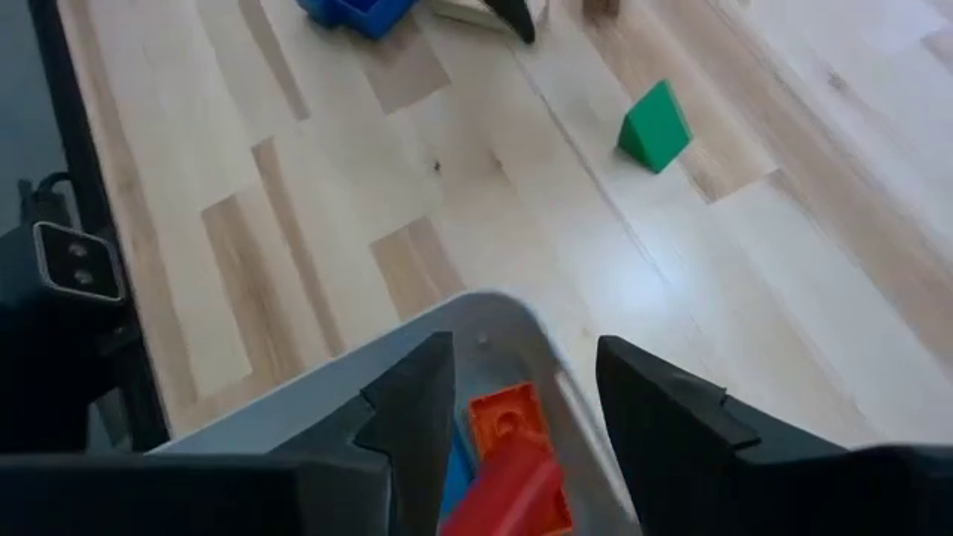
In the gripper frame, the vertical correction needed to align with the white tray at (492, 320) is 3 centimeters down.
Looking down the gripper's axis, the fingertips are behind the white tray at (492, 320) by 9 centimeters.
